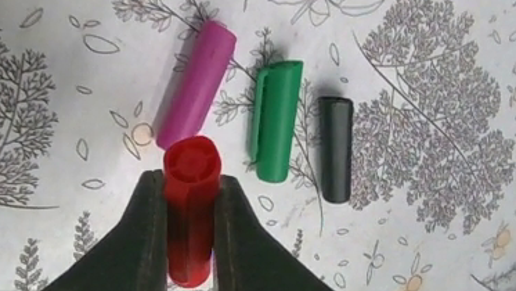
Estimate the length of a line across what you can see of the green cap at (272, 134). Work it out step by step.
Physical size ≈ 4.1 cm
Opposite edges: (268, 180), (280, 62)
Apparent size = √((280 − 268)² + (180 − 62)²) = 119 px
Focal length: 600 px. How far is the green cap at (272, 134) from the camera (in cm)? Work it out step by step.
Depth = focal length × physical size ÷ apparent size = 600 × 4.1 ÷ 119 = 20.7 cm
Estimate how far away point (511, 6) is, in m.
0.251
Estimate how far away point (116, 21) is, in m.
0.172
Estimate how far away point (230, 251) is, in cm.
9.5
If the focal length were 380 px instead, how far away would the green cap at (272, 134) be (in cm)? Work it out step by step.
Depth = focal length × physical size ÷ apparent size = 380 × 4.1 ÷ 119 = 13.1 cm
